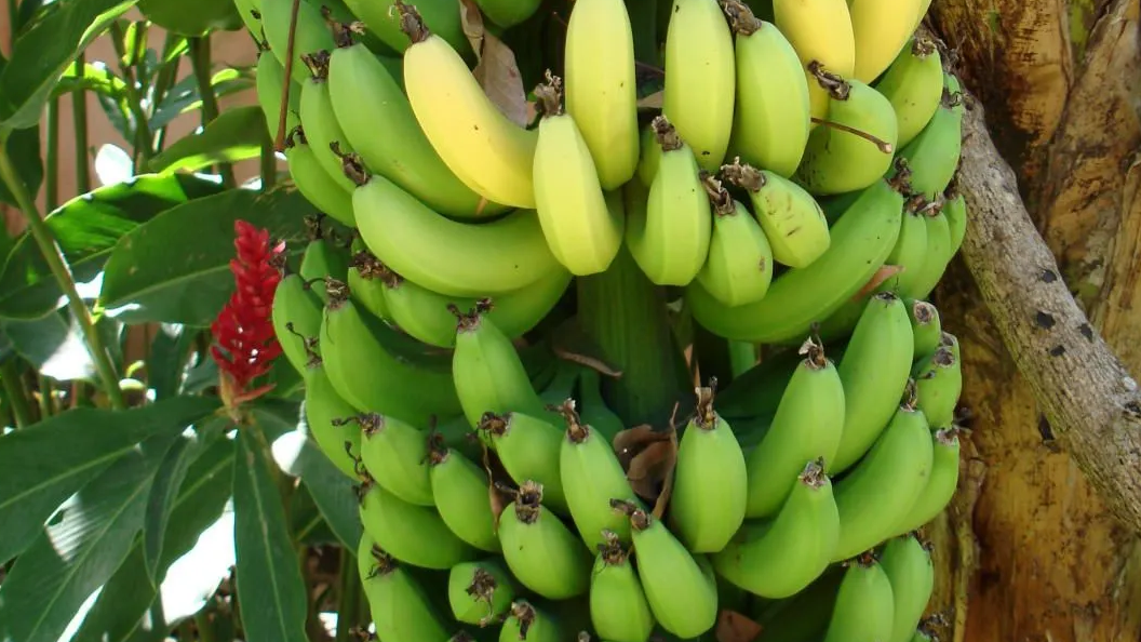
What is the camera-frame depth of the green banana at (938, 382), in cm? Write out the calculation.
Opposite edges: (942, 337), (949, 426)
Real size across the view ≈ 5.8 cm
Apparent size = √((949 - 942)² + (426 - 337)²) = 89 px
Focal length ≈ 1380 px
Distance from the camera = focal length · real size / apparent size = 1380 · 5.8 / 89 = 89.9 cm
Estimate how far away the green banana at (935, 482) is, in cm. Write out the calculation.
Opposite edges: (954, 427), (916, 530)
Real size across the view ≈ 7.1 cm
Apparent size = √((954 - 916)² + (530 - 427)²) = 110 px
Distance from the camera = focal length · real size / apparent size = 1380 · 7.1 / 110 = 89.1 cm
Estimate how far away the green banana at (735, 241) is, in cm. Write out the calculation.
Opposite edges: (726, 187), (718, 302)
Real size across the view ≈ 6.3 cm
Apparent size = √((726 - 718)² + (302 - 187)²) = 115 px
Distance from the camera = focal length · real size / apparent size = 1380 · 6.3 / 115 = 75.6 cm
